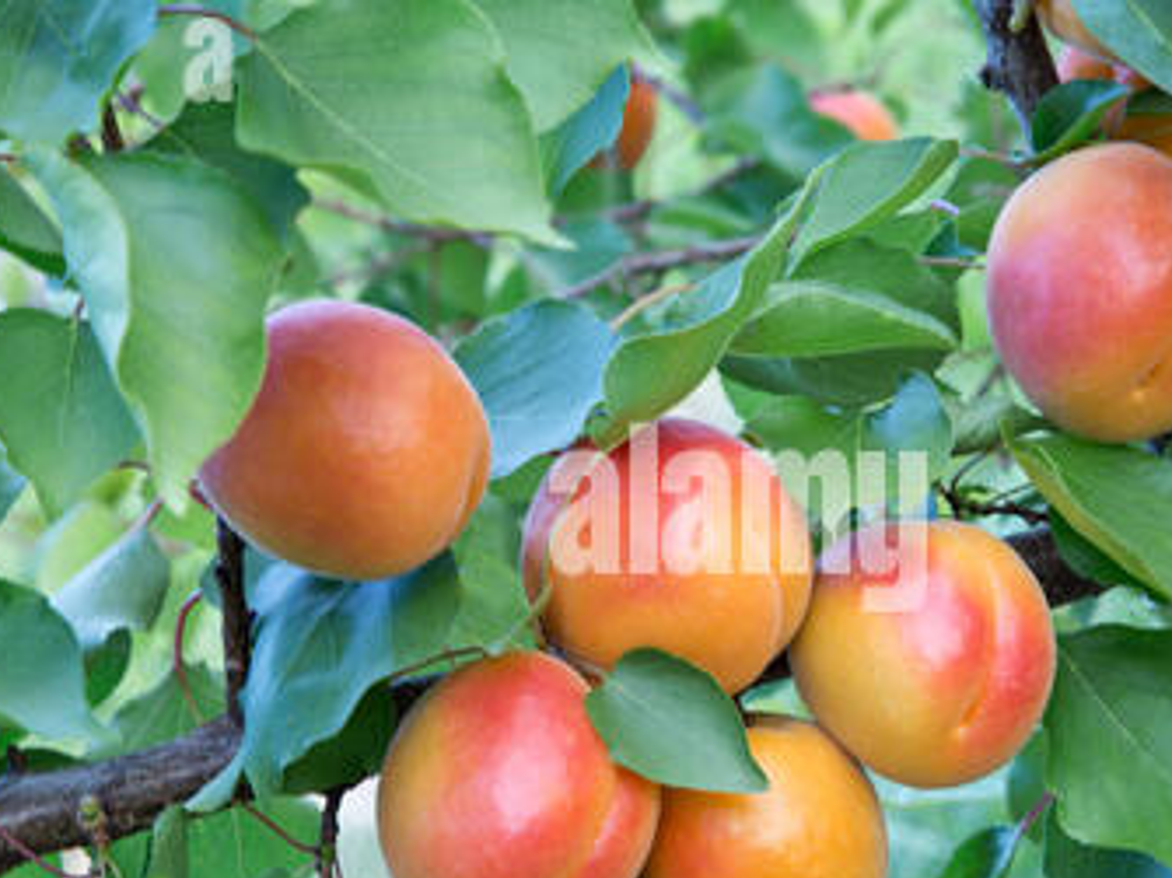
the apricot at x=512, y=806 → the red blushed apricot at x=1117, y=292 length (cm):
15
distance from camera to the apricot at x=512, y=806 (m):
0.41
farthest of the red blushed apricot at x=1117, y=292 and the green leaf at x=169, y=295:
red blushed apricot
